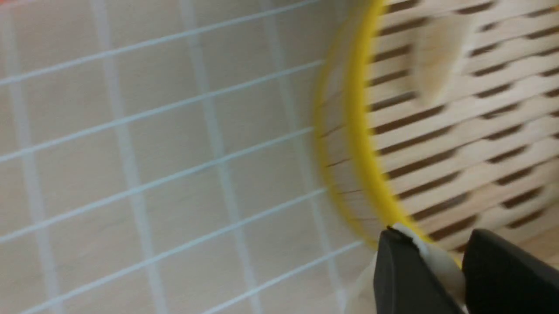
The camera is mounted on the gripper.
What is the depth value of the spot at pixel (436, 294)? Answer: I'd estimate 8.0 centimetres.
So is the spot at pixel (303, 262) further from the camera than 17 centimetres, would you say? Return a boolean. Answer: true
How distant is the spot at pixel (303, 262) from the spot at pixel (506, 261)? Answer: Somewhere around 15.9 centimetres.
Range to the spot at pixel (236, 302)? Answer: Roughly 23.1 centimetres.
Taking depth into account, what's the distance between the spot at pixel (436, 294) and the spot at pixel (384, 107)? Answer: I'd say 16.7 centimetres.
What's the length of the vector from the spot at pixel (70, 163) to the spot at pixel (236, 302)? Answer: Somewhere around 12.3 centimetres.
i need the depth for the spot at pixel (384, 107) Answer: The spot at pixel (384, 107) sits about 23.3 centimetres away.
